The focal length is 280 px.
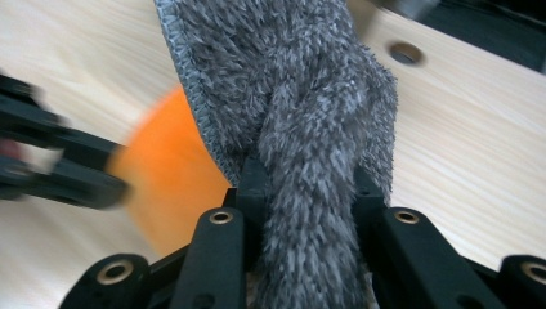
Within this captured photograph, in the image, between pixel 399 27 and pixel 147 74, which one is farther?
pixel 399 27

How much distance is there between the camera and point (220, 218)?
0.243 ft

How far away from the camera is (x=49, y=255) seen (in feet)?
0.623

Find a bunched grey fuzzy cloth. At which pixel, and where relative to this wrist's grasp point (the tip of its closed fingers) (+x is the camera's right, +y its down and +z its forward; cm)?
(290, 97), offset (-0.3, -2.8, -1.9)

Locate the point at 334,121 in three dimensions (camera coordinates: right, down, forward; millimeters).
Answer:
(19, -10, 83)

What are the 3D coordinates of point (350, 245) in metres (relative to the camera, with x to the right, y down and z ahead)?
(0.020, 0.023, 0.070)

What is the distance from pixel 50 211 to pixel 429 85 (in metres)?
0.389

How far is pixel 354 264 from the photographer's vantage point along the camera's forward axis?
0.069m

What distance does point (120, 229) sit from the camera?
0.670ft

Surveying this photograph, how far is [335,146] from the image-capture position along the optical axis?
0.262 feet

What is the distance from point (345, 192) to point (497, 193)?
263 millimetres

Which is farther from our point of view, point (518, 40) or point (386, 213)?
point (518, 40)

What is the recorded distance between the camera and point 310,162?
0.255 feet

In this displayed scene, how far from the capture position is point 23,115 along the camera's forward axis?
5.61 inches

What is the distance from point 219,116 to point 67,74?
0.269 meters

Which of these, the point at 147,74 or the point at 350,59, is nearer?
the point at 350,59

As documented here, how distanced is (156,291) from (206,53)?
0.239 feet

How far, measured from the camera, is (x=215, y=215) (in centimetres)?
7.3
